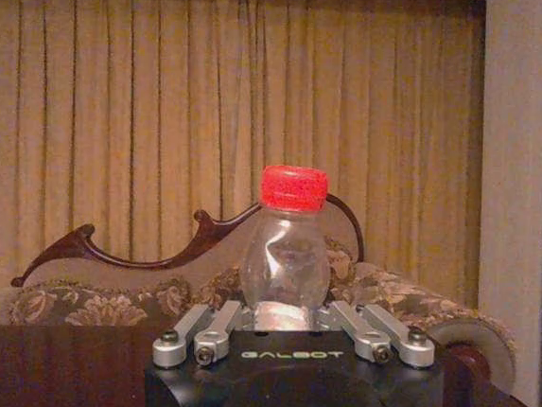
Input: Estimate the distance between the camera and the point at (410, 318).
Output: Looks like 1.05 meters.
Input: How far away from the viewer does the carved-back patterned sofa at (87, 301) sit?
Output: The camera is 1.51 meters from the carved-back patterned sofa at (87, 301).
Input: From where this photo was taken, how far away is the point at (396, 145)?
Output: The point at (396, 145) sits about 2.45 meters away.
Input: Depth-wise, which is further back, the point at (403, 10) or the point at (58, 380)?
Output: I'd go with the point at (403, 10).
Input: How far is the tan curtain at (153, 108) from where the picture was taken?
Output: About 2.30 meters.
